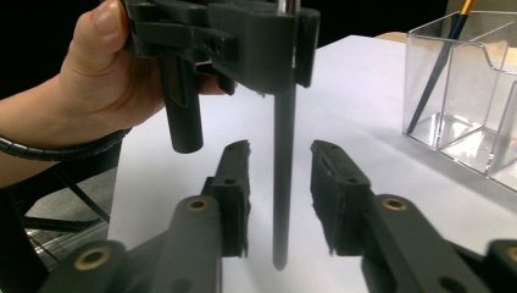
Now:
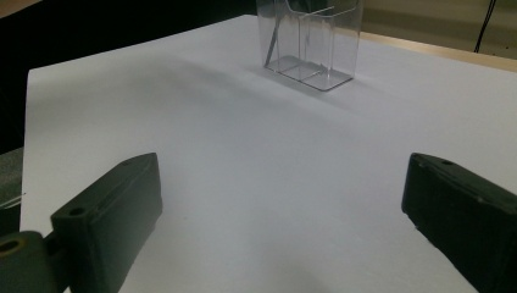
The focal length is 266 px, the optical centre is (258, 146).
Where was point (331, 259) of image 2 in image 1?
out of view
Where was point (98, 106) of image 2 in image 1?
[185, 189]
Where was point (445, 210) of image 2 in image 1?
on the gripper
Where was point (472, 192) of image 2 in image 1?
on the gripper
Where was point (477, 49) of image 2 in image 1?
out of view
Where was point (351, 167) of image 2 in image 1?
out of view
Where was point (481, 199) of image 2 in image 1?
on the gripper
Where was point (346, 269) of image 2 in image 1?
out of view
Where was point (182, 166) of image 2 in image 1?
out of view
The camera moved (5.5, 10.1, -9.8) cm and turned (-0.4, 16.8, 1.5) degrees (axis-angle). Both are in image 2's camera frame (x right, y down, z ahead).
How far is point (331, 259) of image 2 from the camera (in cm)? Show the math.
Match in image 1: out of view, so can't triangulate
Depth by eye ≈ 15.6 cm
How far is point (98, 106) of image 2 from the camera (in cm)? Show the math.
Match in image 1: (185, 189)
Lens distortion: small
Without the rotation = (185, 189) rotated by (0.4, -16.8, -1.5) degrees = (92, 196)
Parallax in y = 196 - 106 = 90 px
Pixels from centre = 196 - 146 = 50 px
Depth = (focal length · move down - pixels from centre · move ahead) / parallax = (266 · 10.1 - 50 · (-9.8)) / 90 = (2686.6 - (-490)) / 90 = 3176.6 / 90 = 35.3 cm
